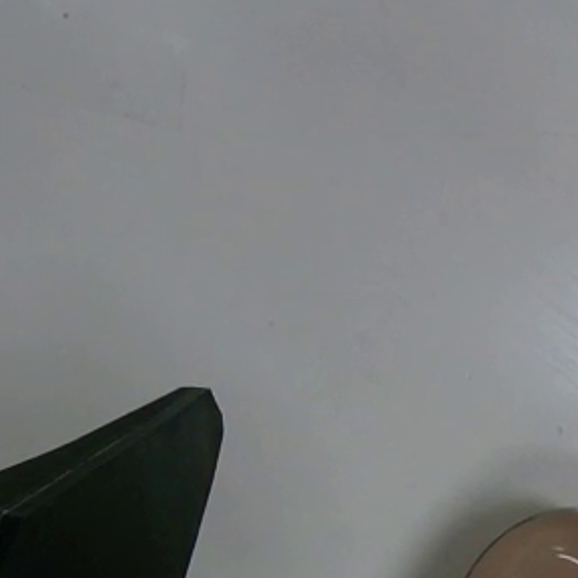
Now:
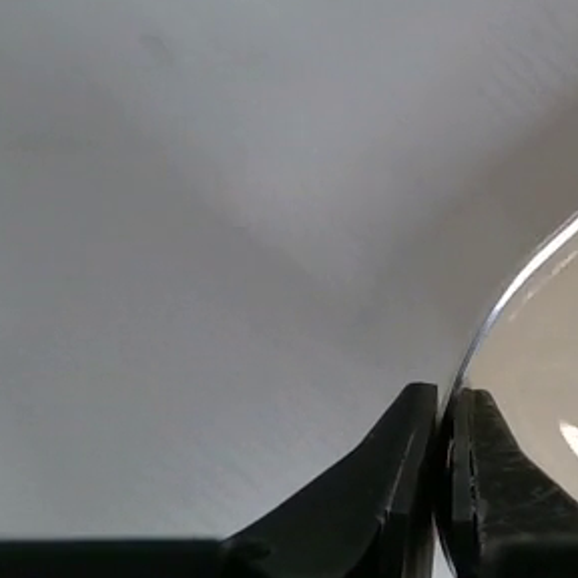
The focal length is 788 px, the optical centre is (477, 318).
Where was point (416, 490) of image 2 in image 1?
on the gripper
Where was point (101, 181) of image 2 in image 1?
out of view
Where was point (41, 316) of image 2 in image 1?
[559, 205]
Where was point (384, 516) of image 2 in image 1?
on the gripper
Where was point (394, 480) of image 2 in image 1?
on the gripper
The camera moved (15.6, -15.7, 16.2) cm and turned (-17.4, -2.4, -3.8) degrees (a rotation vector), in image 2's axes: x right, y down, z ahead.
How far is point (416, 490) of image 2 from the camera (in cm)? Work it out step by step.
Match in image 1: it moves with the camera, so can't triangulate
Depth ≈ 10.0 cm
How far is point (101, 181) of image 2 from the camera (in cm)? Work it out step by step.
Match in image 1: out of view, so can't triangulate
Depth ≈ 16.7 cm
